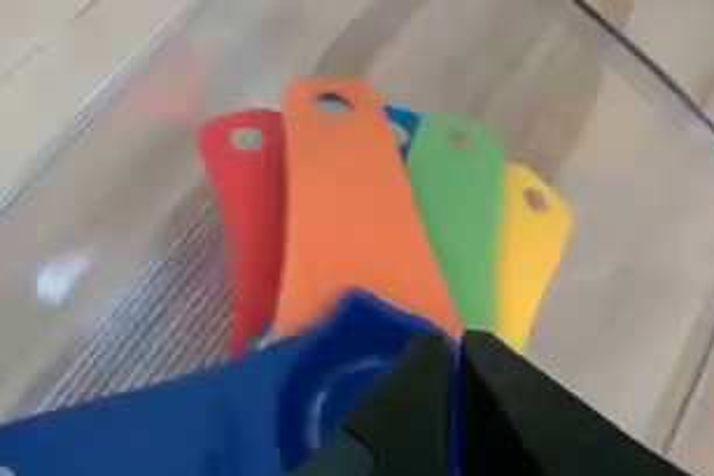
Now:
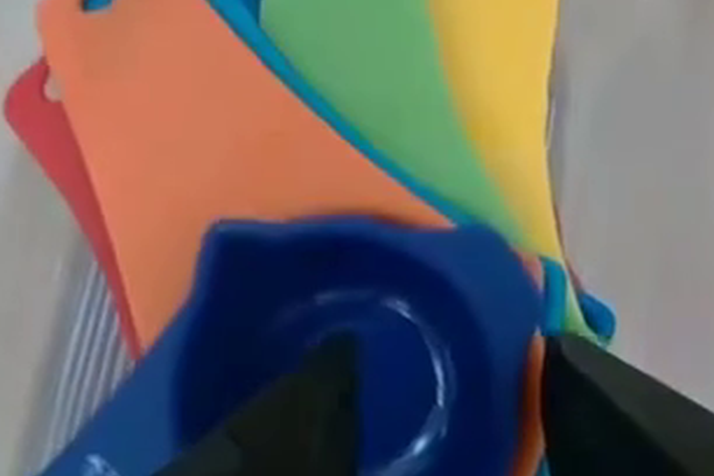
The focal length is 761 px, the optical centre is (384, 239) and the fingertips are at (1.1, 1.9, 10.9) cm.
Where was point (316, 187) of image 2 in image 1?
[414, 294]
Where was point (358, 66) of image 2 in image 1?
[450, 234]
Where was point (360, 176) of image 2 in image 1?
[440, 298]
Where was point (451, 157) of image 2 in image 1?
[486, 315]
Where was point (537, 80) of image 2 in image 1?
[536, 292]
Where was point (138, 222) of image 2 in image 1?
[310, 266]
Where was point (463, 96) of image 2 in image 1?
[497, 283]
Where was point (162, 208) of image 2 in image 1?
[326, 264]
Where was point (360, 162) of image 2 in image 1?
[441, 292]
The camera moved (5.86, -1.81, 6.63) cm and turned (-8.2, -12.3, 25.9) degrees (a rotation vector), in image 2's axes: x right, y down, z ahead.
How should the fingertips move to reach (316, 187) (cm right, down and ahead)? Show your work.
Match in image 1: (414, 294)
Lens distortion: small
Without the rotation = (414, 294) rotated by (8.2, 12.3, -25.9) degrees = (574, 131)
Parallax in x = 574 − 316 = 258 px
Pixels from centre = 574 − 384 = 190 px
Depth = (focal length × move right − pixels from centre × move ahead) / parallax = (761 × 5.86 − 190 × 6.63) / 258 = (4459.46 − 1259.7) / 258 = 3199.76 / 258 = 12.4 cm
Right of the camera = (x − centre x) × depth / focal length = (316 − 384) × 12.4 / 761 = -1.1 cm
Down from the camera = (y − centre y) × depth / focal length = (187 − 239) × 12.4 / 761 = -0.8 cm
From the fingertips = (right, down, depth) − fingertips = (-1.1, -0.8, 12.4) − (1.1, 1.9, 10.9) = (-2.2, -2.7, 1.5) cm
Between the fingers? no
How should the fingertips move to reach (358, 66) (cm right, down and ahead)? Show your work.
Match in image 1: (450, 234)
Lens distortion: small
Without the rotation = (450, 234) rotated by (8.2, 12.3, -25.9) degrees = (582, 57)
Parallax in x = 582 − 358 = 224 px
Pixels from centre = 582 − 384 = 198 px
Depth = (focal length × move right − pixels from centre × move ahead) / parallax = (761 × 5.86 − 198 × 6.63) / 224 = (4459.46 − 1312.74) / 224 = 3146.72 / 224 = 14.0 cm
Right of the camera = (x − centre x) × depth / focal length = (358 − 384) × 14.0 / 761 = -0.5 cm
Down from the camera = (y − centre y) × depth / focal length = (66 − 239) × 14.0 / 761 = -3.2 cm
From the fingertips = (right, down, depth) − fingertips = (-0.5, -3.2, 14.0) − (1.1, 1.9, 10.9) = (-1.6, -5.1, 3.1) cm
Between the fingers? no
